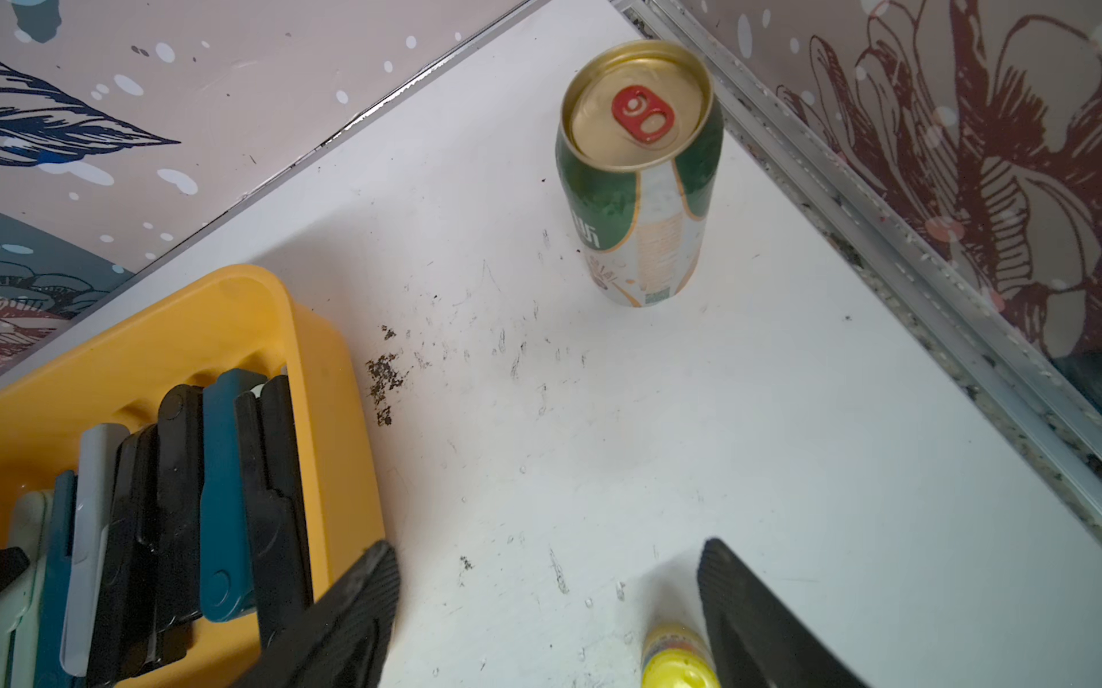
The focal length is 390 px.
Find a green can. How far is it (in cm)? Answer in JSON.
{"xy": [640, 172], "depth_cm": 13.3}
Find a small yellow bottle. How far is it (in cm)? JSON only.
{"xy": [676, 658], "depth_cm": 16.0}
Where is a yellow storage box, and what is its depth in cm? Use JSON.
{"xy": [333, 382], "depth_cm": 22.3}
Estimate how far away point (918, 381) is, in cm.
19.4
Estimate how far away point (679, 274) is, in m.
0.20
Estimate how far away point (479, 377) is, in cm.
25.2
